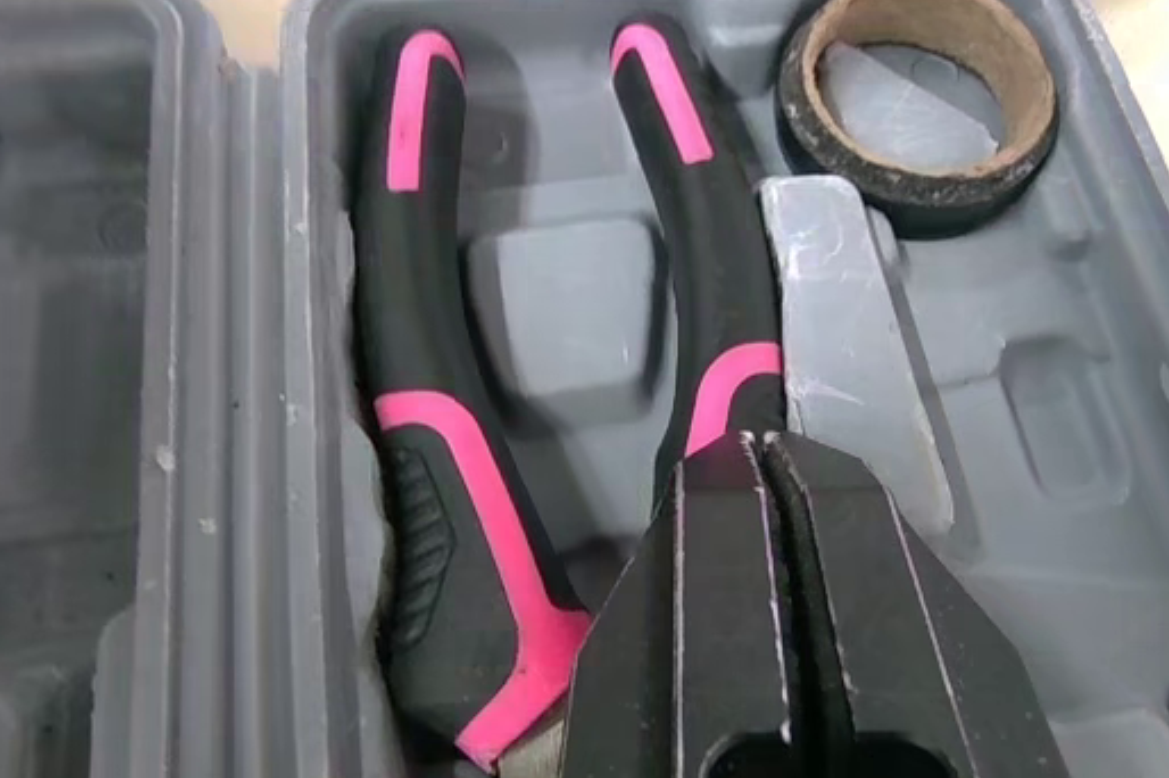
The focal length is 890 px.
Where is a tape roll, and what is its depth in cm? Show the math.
Location: (933, 12)
Edge pixels: (812, 18), (1029, 176)
Apparent size = sqrt((1029 - 812)**2 + (176 - 18)**2) = 268 px
Real size ~ 3.7 cm
Distance = focal length * real size / apparent size = 890 * 3.7 / 268 = 12.3 cm
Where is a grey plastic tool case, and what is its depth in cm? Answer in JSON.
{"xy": [164, 492], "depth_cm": 8.9}
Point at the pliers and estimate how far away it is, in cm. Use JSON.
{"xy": [487, 626], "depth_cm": 8.7}
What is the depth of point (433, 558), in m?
0.091
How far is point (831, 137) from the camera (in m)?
0.117
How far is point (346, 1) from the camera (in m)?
0.116
